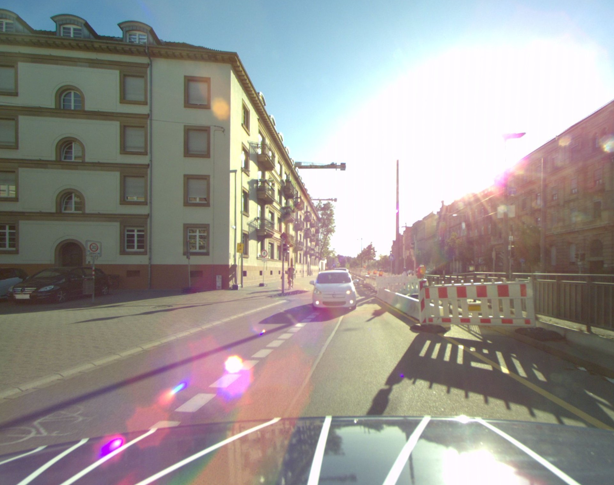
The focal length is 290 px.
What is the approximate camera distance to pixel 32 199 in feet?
63.4

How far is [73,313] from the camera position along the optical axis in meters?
11.3

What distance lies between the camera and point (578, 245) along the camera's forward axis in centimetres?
3302

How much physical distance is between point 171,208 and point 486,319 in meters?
18.5

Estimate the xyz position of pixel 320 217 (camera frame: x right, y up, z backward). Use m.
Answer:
(3.99, 6.44, -78.37)

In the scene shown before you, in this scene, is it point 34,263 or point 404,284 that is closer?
point 404,284

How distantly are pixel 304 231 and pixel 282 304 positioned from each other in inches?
1472

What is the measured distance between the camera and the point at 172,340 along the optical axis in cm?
708

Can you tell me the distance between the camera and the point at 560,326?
4.98 meters

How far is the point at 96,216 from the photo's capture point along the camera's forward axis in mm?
19336

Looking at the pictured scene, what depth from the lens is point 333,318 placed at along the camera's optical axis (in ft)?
32.4

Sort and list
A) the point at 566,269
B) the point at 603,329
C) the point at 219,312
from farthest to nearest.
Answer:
the point at 566,269 → the point at 219,312 → the point at 603,329

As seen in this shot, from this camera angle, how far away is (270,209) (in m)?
29.5

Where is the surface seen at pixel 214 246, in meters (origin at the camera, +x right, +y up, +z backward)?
(-5.86, -0.35, -19.40)

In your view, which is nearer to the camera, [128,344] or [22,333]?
[128,344]

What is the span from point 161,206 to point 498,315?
63.1ft

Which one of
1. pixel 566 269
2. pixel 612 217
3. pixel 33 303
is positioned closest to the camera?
pixel 33 303

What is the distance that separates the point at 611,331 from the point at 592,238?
128 feet

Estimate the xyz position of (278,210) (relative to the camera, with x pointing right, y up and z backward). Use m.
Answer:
(-2.95, 3.30, -32.36)

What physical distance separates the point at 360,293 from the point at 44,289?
51.3 feet

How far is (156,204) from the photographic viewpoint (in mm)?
20326

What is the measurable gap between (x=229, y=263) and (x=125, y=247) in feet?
21.2

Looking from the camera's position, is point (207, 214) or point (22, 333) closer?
point (22, 333)
